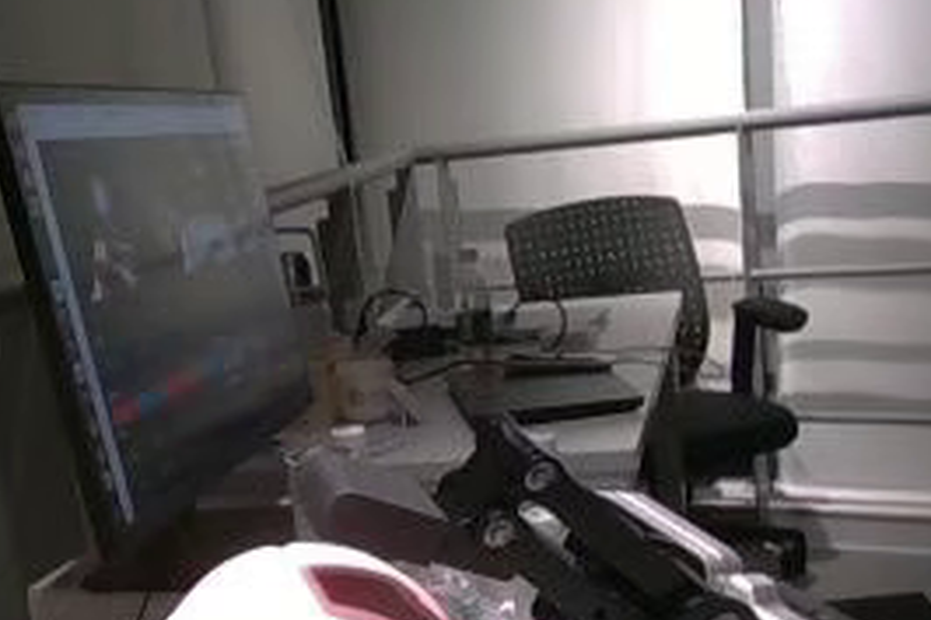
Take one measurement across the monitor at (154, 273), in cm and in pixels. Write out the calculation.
Actual size: about 36.1 cm
Endpoints: (107, 92), (209, 481)
Size in the image = sqrt((209 - 107)^2 + (481 - 92)^2) = 402 px
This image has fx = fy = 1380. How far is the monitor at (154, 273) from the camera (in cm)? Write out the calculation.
Distance from the camera = focal length * actual size / size in the image = 1380 * 36.1 / 402 = 123.9 cm
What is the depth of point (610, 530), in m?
0.218
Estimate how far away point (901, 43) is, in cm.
291.9
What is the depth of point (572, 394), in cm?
182.5
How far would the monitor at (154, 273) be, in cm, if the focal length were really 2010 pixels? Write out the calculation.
Distance from the camera = focal length * actual size / size in the image = 2010 * 36.1 / 402 = 180.5 cm
